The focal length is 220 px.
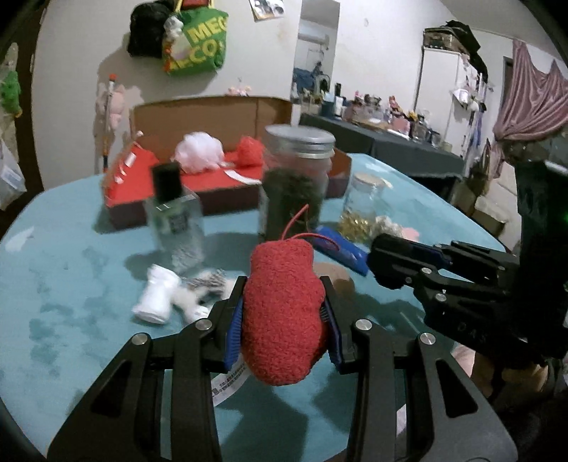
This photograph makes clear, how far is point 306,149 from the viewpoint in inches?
5.80

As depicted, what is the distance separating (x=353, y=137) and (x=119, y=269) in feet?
3.35

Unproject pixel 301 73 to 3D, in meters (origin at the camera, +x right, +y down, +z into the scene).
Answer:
(0.359, -2.830, 3.324)

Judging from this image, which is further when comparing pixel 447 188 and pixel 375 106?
pixel 447 188

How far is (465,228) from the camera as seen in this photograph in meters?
0.34

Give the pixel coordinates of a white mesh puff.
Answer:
[199,153]

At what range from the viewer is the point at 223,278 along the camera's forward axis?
0.592 ft

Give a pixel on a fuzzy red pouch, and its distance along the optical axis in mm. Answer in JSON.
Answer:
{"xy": [282, 313], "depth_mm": 83}

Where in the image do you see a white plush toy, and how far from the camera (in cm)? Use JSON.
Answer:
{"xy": [167, 299], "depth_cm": 14.5}

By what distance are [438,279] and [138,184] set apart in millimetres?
385

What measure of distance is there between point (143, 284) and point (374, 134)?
107.9 cm

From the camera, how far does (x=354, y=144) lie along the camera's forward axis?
93.3 centimetres

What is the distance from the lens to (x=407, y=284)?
125mm

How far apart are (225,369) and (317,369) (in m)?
0.10

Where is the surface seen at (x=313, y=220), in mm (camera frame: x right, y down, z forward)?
(27, -6, 188)

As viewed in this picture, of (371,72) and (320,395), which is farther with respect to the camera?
(371,72)

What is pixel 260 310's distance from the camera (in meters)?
0.09

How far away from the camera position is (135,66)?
73.4cm

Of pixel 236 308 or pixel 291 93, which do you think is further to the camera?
pixel 291 93

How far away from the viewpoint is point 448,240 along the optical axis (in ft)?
0.96
